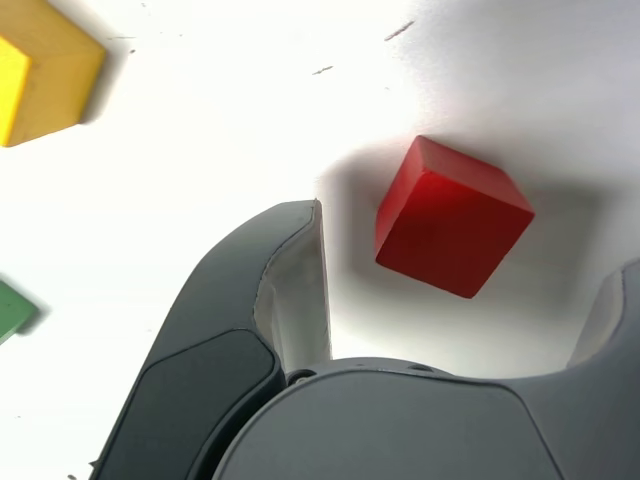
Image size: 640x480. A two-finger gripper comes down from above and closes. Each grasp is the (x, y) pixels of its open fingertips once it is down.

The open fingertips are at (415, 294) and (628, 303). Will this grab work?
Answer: No

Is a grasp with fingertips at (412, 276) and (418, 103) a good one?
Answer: Yes

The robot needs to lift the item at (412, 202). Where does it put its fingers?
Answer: [[348, 138], [544, 238]]

